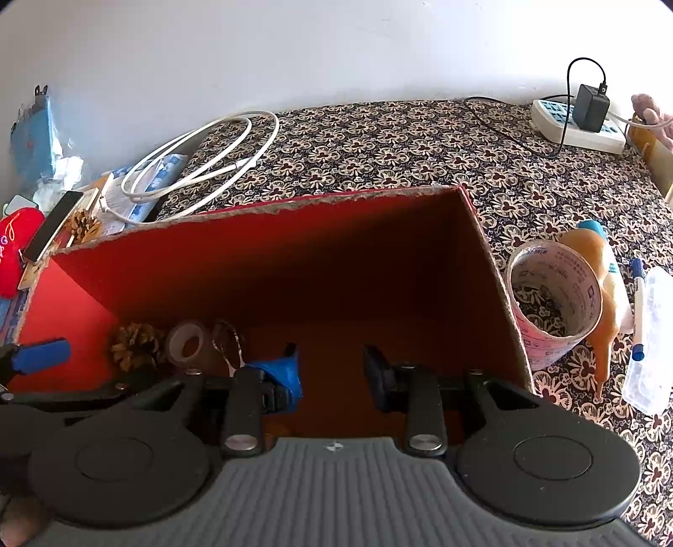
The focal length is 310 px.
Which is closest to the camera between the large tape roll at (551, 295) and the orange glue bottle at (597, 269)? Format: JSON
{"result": "orange glue bottle"}
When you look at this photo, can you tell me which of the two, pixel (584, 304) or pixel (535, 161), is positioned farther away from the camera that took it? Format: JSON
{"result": "pixel (535, 161)"}
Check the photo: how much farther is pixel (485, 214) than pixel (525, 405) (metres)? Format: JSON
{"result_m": 0.228}
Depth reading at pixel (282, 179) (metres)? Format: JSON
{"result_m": 0.371}
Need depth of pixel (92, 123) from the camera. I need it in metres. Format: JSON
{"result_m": 0.472}
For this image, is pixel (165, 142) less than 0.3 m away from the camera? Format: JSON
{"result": false}
